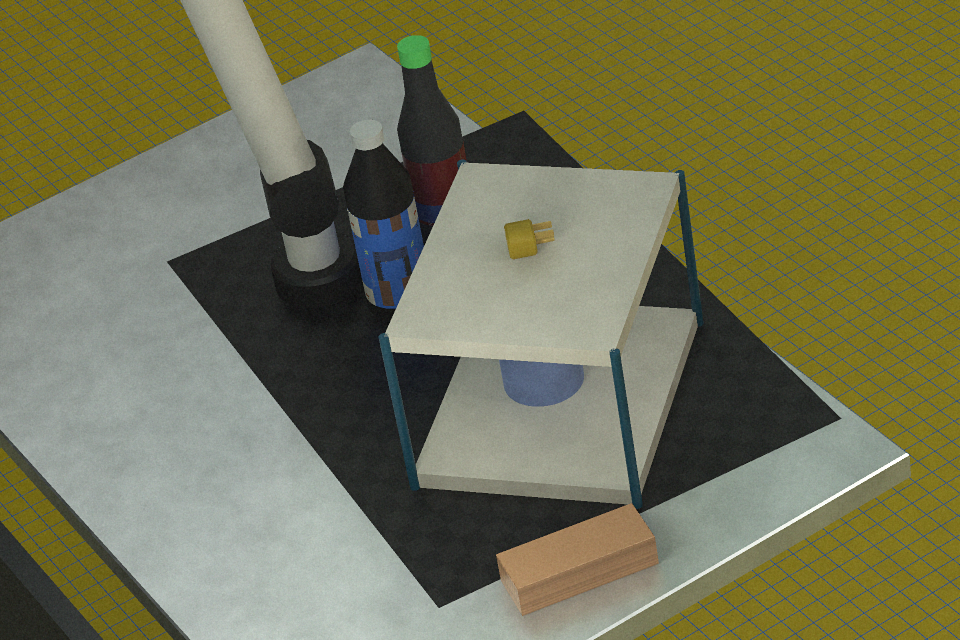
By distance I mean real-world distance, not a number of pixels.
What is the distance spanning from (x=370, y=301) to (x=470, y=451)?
9.91 inches

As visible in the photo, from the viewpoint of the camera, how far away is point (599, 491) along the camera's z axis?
271.4 cm

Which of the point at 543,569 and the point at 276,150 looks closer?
the point at 543,569

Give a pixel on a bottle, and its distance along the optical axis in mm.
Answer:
(427,132), 2935 mm

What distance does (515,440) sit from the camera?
2.776 meters

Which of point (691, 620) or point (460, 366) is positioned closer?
point (460, 366)

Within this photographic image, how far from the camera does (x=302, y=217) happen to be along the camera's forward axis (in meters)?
2.928

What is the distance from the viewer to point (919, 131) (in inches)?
166.78

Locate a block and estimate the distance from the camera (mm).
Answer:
[577,559], 2624 mm

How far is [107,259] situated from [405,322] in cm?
53.2

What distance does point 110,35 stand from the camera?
471.6 cm

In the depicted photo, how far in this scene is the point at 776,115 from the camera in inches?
169.77

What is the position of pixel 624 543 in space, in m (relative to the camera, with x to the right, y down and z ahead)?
(0.122, 0.188, 2.631)

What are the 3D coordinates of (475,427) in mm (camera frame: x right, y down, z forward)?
(-4, 96, 2797)

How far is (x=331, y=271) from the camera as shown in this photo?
297.7cm

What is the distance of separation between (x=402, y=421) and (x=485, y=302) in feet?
0.432

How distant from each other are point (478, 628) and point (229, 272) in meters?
0.585

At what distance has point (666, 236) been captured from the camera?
4.136 meters

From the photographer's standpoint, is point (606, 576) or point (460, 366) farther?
point (460, 366)
